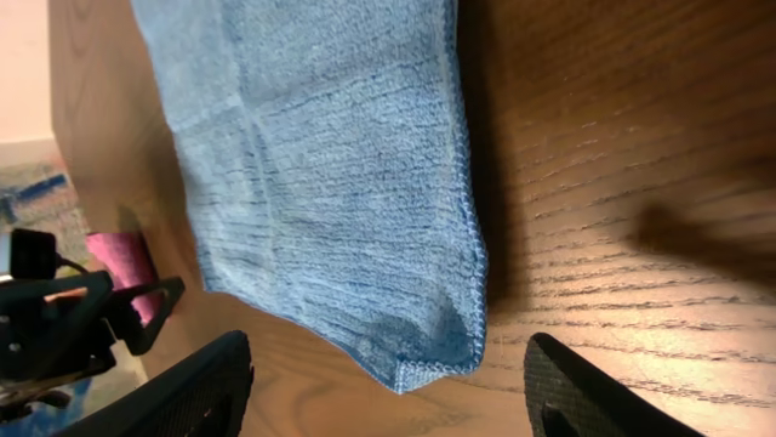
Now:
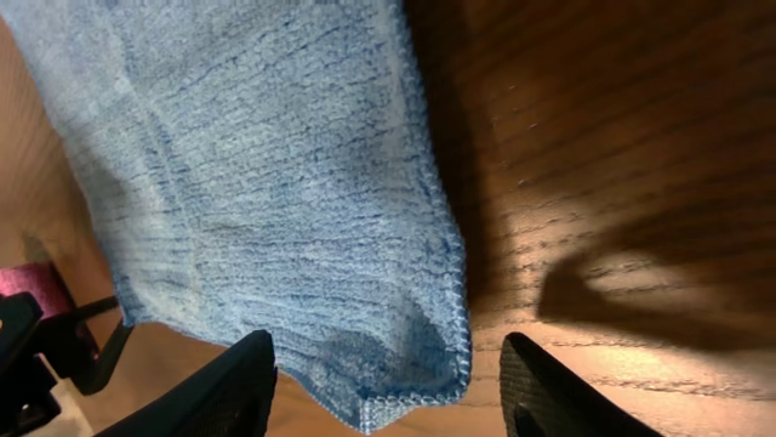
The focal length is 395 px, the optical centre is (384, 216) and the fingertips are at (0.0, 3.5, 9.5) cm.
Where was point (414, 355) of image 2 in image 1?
[442, 338]
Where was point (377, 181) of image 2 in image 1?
[429, 201]
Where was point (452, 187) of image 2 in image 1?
[483, 214]
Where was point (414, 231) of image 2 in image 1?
[452, 242]
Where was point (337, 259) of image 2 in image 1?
[391, 257]
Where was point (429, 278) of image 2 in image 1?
[460, 279]
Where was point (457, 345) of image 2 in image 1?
[475, 332]
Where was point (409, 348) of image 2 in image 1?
[439, 333]
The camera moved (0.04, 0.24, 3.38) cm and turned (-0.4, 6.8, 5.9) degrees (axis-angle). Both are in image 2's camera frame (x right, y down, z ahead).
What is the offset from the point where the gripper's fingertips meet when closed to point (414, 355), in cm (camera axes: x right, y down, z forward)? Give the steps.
Match in image 1: (442, 338)
Lens distortion: small
Without the rotation = (442, 338) rotated by (0.4, -6.8, -5.9) degrees = (407, 329)
Parallax in y = 329 - 355 = -26 px
Pixels from centre = 329 - 216 = 113 px
Depth = (focal length * move down - pixels from centre * move ahead) / parallax = (395 * 0.24 - 113 * 3.38) / (-26) = (94.8 - 381.94) / (-26) = -287.14 / (-26) = 11.0 cm
Right of the camera = (x - centre x) * depth / focal length = (414 - 384) * 11.0 / 395 = 0.8 cm
Down from the camera = (y - centre y) * depth / focal length = (355 - 216) * 11.0 / 395 = 3.9 cm
Offset = (right, down, depth) - fingertips = (0.8, 3.9, 11.0) - (0.0, 3.5, 9.5) = (0.8, 0.4, 1.5) cm
If I closed now, would that point be between the fingertips? maybe
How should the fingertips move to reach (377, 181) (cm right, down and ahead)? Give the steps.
Match in image 1: (429, 201)
Lens distortion: small
Without the rotation = (429, 201) rotated by (0.4, -6.8, -5.9) degrees = (380, 196)
Parallax in y = 196 - 181 = 15 px
Pixels from centre = 196 - 216 = -20 px
Depth = (focal length * move down - pixels from centre * move ahead) / parallax = (395 * 0.24 - (-20) * 3.38) / 15 = (94.8 - (-67.6)) / 15 = 162.4 / 15 = 10.8 cm
Right of the camera = (x - centre x) * depth / focal length = (377 - 384) * 10.8 / 395 = -0.2 cm
Down from the camera = (y - centre y) * depth / focal length = (181 - 216) * 10.8 / 395 = -1.0 cm
Offset = (right, down, depth) - fingertips = (-0.2, -1.0, 10.8) - (0.0, 3.5, 9.5) = (-0.2, -4.5, 1.3) cm
If I closed now, would that point be between the fingertips? no
